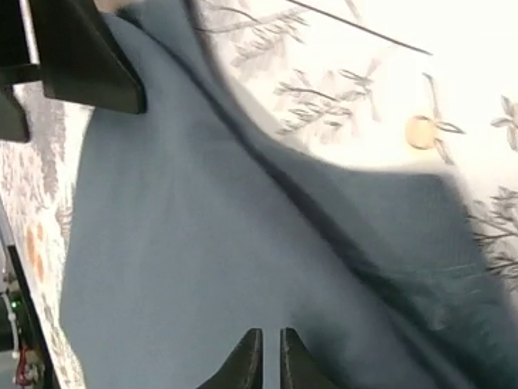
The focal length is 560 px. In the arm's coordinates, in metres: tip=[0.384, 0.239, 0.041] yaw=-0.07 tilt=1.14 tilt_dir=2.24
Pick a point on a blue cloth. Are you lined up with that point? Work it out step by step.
Blue cloth: pixel (213, 232)
Spot straight below the gripper: (350, 325)
Offset right in the image ≈ -0.051 m
Offset up in the image ≈ 0.026 m
Image right, in the arm's axes = (cos(yaw), sin(yaw)) = (cos(-0.07), sin(-0.07)) = (0.998, -0.070)
Image up, in the arm's axes = (-sin(yaw), cos(yaw)) = (0.070, 0.998)
Move = offset right * image right + offset up * image up = -0.051 * (0.998, -0.070) + 0.026 * (0.070, 0.998) = (-0.049, 0.030) m
Goal = tip + move = (0.384, 0.239) + (-0.049, 0.030) = (0.335, 0.269) m
Length of the move = sqrt((-0.049)^2 + 0.030^2) = 0.057 m
Lined up (within 0.02 m)? 0.057 >= 0.02, so no
